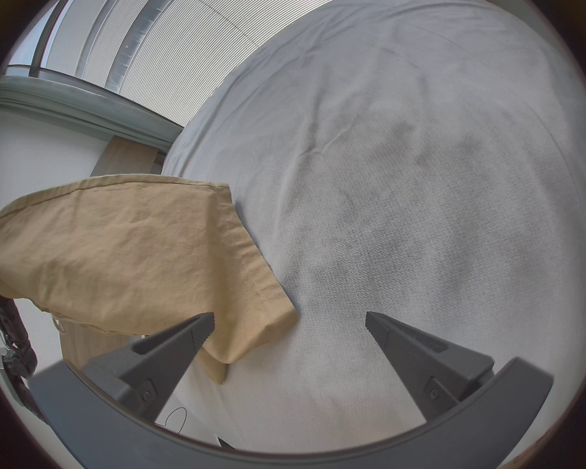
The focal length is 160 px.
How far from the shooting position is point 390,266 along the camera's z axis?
108 mm

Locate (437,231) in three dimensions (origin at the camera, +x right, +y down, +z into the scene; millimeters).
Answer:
(99, -2, 91)

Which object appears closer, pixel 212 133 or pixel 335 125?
pixel 335 125

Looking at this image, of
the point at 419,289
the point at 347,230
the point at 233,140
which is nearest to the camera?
the point at 419,289

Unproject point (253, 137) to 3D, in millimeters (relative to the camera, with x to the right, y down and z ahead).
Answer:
(-67, -167, 253)

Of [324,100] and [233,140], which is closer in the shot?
[324,100]

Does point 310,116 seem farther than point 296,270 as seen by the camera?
Yes

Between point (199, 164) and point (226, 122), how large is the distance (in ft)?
0.458

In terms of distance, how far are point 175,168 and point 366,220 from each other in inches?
32.96

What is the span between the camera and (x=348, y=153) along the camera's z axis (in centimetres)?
14.3

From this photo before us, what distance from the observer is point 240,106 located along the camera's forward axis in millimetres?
330

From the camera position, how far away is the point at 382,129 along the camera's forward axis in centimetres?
12.4

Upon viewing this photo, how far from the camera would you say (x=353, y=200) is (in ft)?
0.437

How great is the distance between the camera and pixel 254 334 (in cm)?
13.2

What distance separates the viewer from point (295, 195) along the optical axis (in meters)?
0.172

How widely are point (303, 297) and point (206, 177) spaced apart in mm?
346

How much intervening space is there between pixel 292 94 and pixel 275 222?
221 mm

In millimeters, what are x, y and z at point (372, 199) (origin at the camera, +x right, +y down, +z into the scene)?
(64, -28, 123)

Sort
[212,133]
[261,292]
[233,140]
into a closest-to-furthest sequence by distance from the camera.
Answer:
[261,292], [233,140], [212,133]

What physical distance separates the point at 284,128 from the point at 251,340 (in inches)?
10.23

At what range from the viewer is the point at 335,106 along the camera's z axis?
0.161 m

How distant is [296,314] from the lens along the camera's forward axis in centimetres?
14.5

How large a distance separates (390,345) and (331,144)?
0.569 feet
